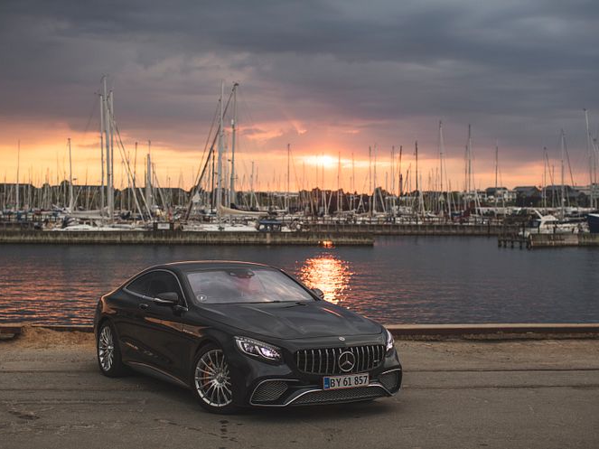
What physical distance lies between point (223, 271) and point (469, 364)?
4.18m

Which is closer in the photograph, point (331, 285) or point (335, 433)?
point (335, 433)

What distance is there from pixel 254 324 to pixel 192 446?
5.93 feet

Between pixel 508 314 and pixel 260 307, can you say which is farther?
pixel 508 314

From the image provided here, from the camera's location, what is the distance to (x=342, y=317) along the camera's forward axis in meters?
9.60

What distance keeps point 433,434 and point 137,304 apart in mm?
4514

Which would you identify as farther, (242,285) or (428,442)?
(242,285)

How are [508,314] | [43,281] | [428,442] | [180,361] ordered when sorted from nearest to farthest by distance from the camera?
[428,442] < [180,361] < [508,314] < [43,281]

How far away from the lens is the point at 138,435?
7997 millimetres

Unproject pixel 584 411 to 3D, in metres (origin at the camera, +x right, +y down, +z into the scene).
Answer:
(3.20, 2.10, 9.24)

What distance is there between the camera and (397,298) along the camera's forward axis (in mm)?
49139

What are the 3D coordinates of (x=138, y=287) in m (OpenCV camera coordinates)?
(-2.22, 0.87, 11.25)

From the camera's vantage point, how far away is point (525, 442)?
791cm

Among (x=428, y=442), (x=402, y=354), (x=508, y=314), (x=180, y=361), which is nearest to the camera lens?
(x=428, y=442)

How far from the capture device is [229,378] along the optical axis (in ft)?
29.1

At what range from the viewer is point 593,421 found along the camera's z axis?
8774 mm

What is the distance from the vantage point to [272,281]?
1078 centimetres

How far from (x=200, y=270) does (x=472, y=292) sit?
46.8 metres

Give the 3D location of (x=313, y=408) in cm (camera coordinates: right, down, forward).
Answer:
(16, 213, 944)

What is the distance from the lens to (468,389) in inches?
413

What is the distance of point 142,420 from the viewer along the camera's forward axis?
868 cm

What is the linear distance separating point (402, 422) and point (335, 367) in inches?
35.8

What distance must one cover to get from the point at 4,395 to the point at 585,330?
10177 millimetres
